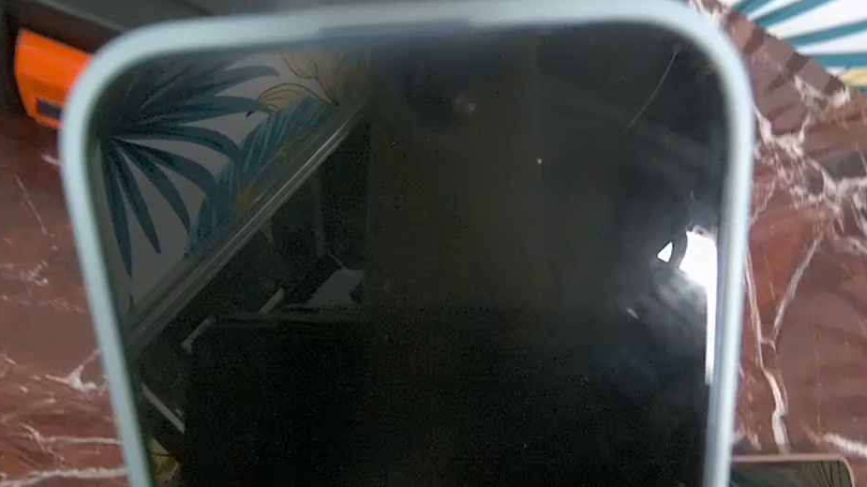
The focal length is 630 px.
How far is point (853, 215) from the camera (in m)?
0.558
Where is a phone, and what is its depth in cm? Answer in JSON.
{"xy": [329, 364], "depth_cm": 7.8}
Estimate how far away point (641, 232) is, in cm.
7.3
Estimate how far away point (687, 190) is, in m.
0.071
